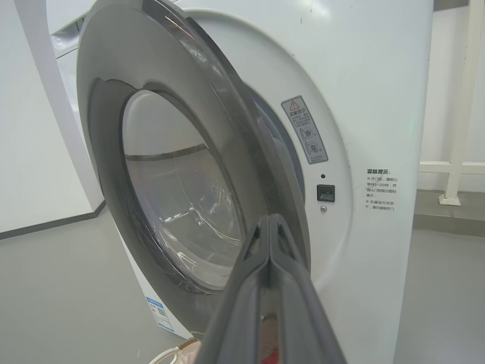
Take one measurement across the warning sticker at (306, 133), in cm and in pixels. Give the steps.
Physical span ≈ 8.7 cm
Edges: (291, 98), (320, 162)
Span in pixels = √((320 − 291)² + (162 − 98)²) = 70 px
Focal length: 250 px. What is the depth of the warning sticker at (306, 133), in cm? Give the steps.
Depth = focal length × physical span / span in pixels = 250 × 8.7 / 70 = 31.1 cm
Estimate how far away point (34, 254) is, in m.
1.400
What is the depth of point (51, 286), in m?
1.083
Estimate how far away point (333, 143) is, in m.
0.298
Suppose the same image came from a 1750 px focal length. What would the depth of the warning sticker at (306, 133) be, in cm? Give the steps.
Depth = focal length × physical span / span in pixels = 1750 × 8.7 / 70 = 217.5 cm
